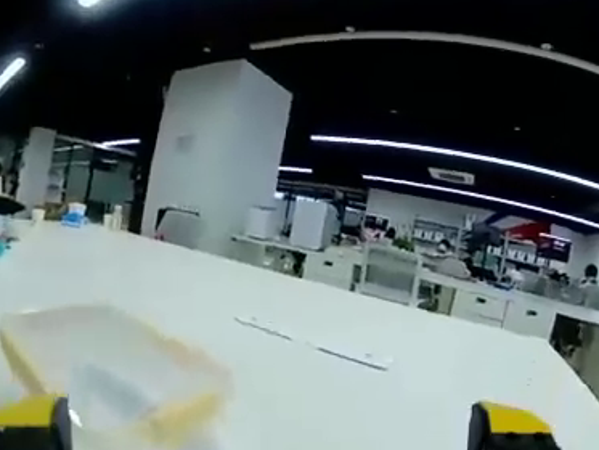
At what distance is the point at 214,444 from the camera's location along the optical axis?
0.241m

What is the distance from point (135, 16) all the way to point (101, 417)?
3554 millimetres

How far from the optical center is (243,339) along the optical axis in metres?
0.513

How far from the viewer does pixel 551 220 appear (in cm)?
515.8

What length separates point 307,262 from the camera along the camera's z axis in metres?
2.658

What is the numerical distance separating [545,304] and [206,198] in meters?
3.120

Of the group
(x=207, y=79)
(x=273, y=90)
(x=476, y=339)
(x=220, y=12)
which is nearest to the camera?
(x=476, y=339)

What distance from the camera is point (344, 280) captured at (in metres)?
2.537

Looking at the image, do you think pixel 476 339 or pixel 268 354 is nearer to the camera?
pixel 268 354

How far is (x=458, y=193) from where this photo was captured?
605.1 cm

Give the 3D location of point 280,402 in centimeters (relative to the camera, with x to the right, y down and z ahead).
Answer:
(-1.8, 19.6, 33.9)

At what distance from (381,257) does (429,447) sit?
2229 millimetres

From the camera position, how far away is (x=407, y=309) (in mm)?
1005

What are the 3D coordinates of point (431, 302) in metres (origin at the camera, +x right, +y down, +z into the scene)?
(1.099, 0.616, 2.598)

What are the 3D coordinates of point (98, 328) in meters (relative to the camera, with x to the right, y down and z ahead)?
(-0.204, 0.103, 0.290)

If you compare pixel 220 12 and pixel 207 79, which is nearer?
pixel 220 12

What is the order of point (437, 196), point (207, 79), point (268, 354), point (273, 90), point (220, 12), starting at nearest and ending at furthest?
point (268, 354) → point (220, 12) → point (207, 79) → point (273, 90) → point (437, 196)

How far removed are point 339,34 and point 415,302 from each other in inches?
90.66

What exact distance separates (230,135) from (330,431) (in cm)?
317.7

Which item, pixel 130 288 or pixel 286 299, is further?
pixel 286 299

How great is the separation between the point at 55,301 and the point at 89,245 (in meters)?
0.710

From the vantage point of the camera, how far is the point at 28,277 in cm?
54.7

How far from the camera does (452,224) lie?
6.038 meters
